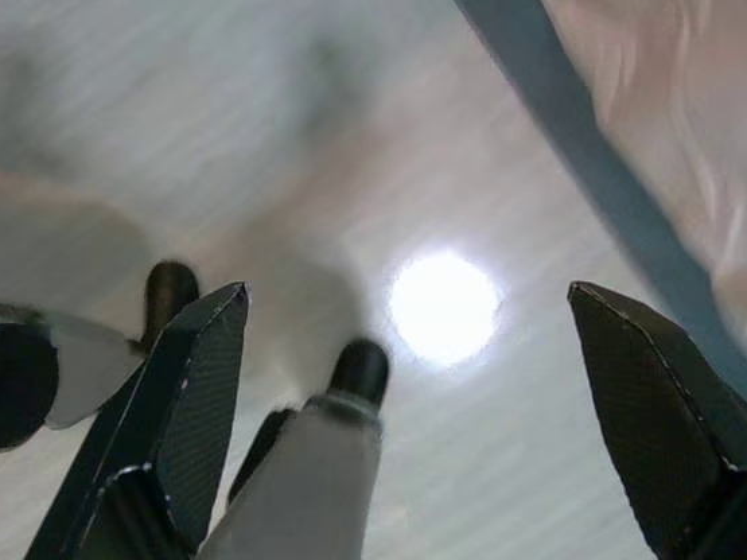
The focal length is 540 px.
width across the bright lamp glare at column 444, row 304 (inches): 5.4
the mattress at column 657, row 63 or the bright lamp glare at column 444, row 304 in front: mattress
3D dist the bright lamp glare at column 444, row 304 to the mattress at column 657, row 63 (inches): 14.8
